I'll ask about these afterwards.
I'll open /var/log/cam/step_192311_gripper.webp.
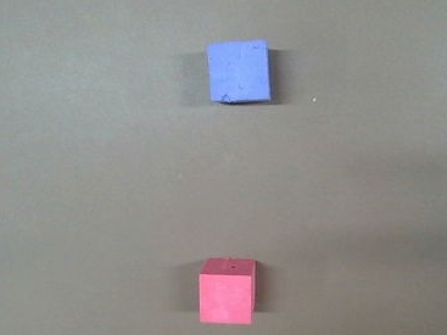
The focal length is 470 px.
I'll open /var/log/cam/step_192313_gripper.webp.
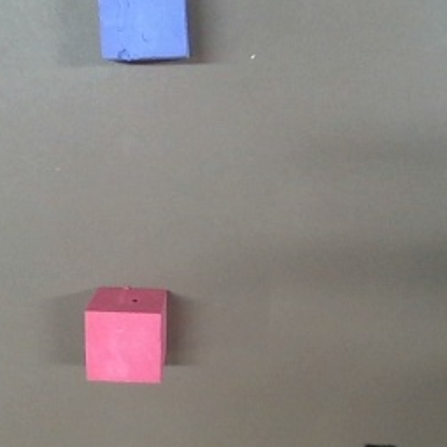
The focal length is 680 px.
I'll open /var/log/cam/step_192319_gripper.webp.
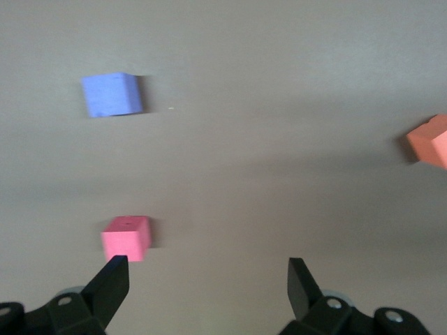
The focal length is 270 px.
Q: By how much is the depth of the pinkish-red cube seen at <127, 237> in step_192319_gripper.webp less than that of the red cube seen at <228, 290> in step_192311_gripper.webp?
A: 7.9 centimetres
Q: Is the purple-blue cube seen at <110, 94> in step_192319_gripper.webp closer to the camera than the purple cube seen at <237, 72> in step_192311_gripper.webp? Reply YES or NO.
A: YES
